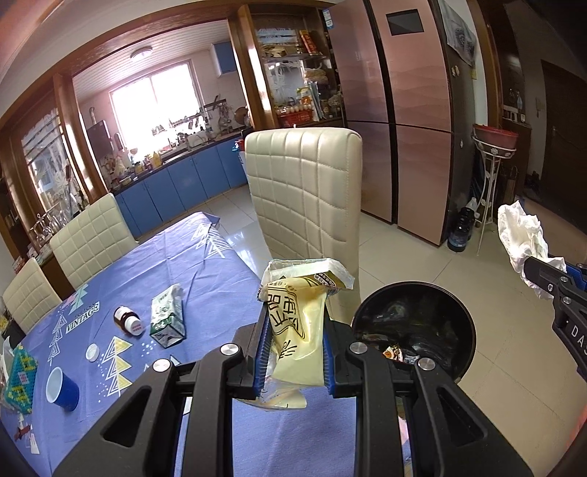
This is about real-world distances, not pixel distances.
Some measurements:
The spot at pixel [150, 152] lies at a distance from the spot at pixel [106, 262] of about 112.9 in.
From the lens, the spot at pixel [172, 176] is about 105.0 in away.
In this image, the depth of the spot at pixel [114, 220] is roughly 25.6 in.
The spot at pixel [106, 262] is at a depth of 26.6 in.
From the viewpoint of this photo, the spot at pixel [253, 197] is 25.9 in away.
